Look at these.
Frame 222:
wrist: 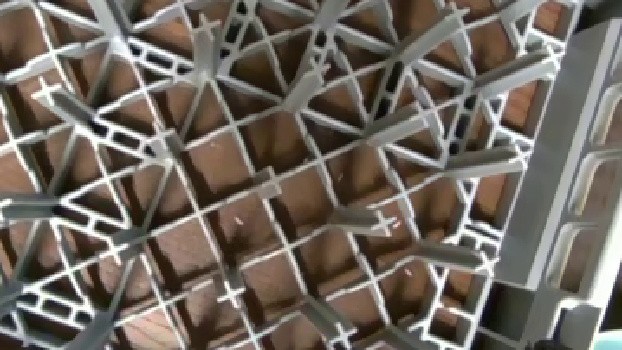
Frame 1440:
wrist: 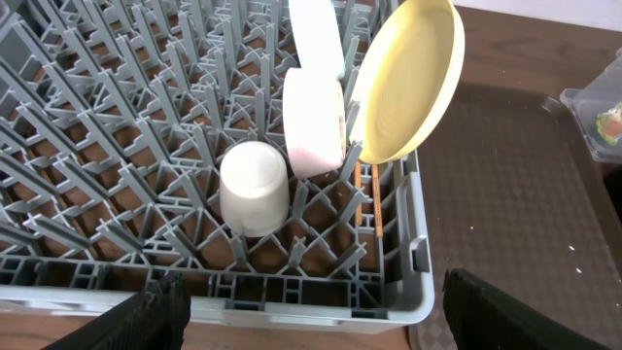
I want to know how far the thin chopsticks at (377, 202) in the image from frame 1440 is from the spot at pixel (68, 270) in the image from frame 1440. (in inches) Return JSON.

{"result_in": 13.1}

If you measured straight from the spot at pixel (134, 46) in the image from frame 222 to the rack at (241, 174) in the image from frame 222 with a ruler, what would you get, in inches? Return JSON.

{"result_in": 3.8}

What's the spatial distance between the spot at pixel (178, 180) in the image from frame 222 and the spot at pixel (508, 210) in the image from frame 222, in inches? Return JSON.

{"result_in": 8.0}

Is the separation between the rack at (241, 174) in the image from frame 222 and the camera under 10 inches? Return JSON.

{"result": false}

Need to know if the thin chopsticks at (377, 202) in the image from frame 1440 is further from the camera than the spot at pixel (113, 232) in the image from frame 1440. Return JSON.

{"result": true}

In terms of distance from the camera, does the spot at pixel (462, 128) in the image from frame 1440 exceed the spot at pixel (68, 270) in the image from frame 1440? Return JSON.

{"result": true}

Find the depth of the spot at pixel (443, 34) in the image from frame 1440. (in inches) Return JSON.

{"result_in": 11.6}

